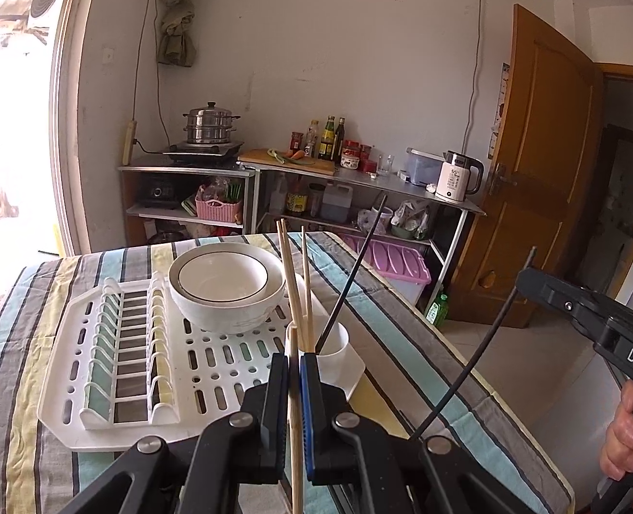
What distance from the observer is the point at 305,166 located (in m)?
1.284

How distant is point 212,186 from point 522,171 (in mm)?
1626

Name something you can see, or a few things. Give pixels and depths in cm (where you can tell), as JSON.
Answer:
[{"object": "white holder cup", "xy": [338, 353], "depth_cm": 29.0}, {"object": "white drying rack", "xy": [73, 382], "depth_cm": 23.5}, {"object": "table", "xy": [388, 313], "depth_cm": 48.5}, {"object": "pale wooden chopstick", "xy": [297, 478]}]

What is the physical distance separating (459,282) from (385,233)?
519 mm

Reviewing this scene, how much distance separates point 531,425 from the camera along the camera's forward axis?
1045 millimetres

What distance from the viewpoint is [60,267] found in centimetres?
42.5

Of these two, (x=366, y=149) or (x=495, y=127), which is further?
(x=366, y=149)

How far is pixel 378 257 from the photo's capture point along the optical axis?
1543mm

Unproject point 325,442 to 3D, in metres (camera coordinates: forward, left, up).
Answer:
(0.069, -0.003, -0.050)

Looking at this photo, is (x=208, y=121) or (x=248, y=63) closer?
(x=208, y=121)

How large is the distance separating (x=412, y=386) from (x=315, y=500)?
202 mm

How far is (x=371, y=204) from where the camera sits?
5.822 ft

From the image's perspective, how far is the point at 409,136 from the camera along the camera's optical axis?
158.5cm

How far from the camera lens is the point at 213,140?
1355 millimetres

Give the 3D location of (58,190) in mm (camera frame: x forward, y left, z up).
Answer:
(945, 1164, 346)

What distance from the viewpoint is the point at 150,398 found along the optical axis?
0.829ft

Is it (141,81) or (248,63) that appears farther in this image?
(248,63)

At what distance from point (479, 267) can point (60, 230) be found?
2.253 m
